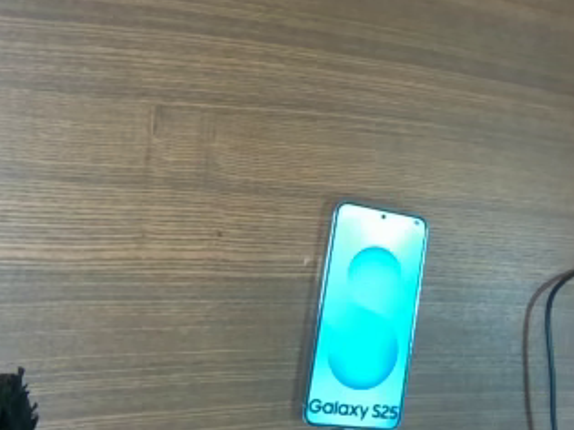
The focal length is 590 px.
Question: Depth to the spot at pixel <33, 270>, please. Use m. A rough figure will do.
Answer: About 0.34 meters.

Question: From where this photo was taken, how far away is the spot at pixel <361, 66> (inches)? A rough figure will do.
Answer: Around 16 inches.

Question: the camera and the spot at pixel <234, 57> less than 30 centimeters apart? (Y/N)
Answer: N

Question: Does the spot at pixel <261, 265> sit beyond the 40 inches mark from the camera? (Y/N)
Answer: N

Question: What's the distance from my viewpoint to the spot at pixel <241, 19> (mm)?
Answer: Maybe 385 millimeters.

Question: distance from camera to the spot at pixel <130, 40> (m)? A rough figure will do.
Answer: Around 0.36 meters.

